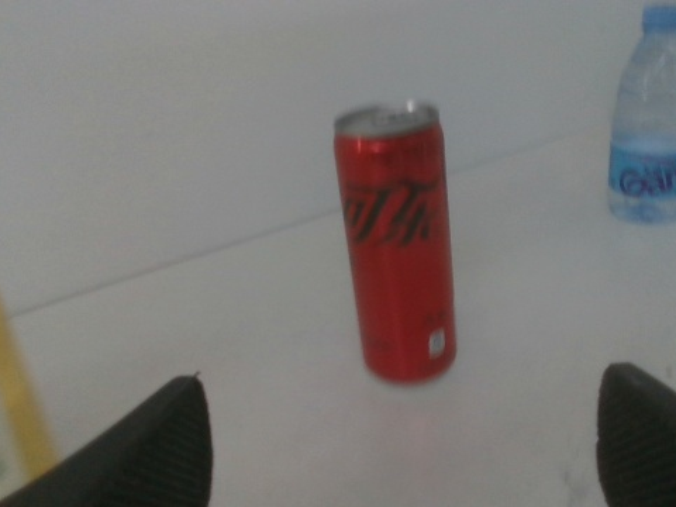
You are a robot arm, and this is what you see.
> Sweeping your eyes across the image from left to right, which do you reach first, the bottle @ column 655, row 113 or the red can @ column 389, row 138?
The red can.
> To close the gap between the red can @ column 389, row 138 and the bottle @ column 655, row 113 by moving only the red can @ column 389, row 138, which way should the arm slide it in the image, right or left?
Right.
